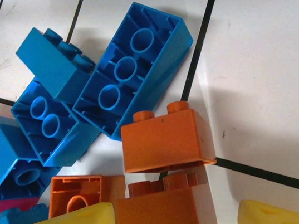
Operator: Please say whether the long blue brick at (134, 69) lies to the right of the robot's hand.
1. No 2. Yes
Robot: 1.
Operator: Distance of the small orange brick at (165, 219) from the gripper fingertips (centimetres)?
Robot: 1.6 centimetres
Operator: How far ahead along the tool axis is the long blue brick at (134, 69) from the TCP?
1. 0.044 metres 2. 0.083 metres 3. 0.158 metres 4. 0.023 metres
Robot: 1.
